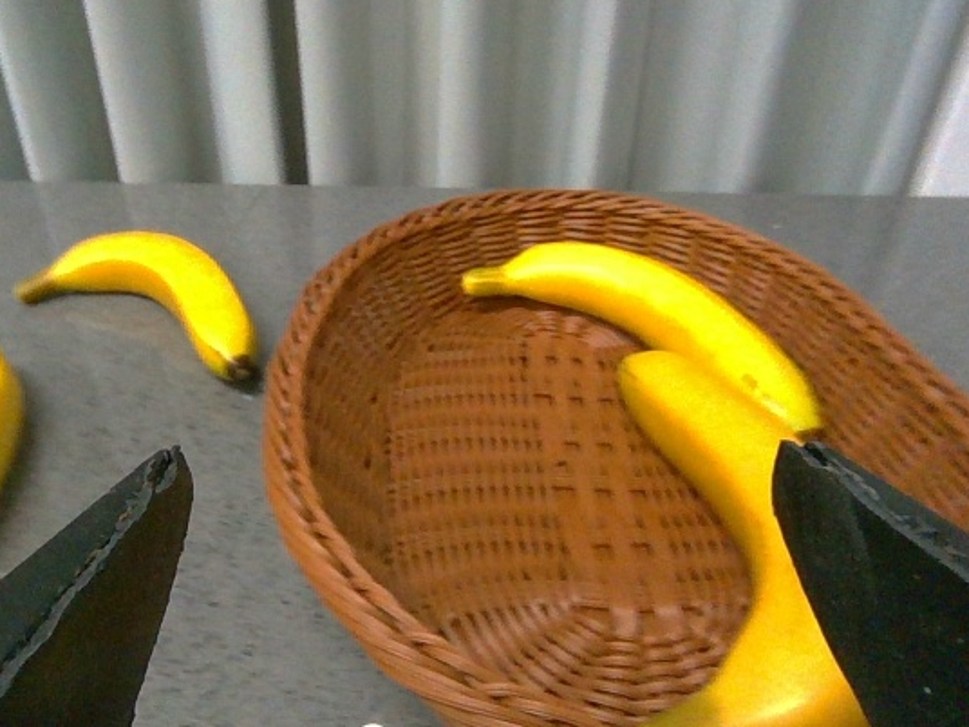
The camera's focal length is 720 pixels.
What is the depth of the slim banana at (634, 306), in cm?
36.1
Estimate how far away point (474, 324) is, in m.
0.401
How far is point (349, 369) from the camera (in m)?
0.329
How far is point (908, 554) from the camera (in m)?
0.076
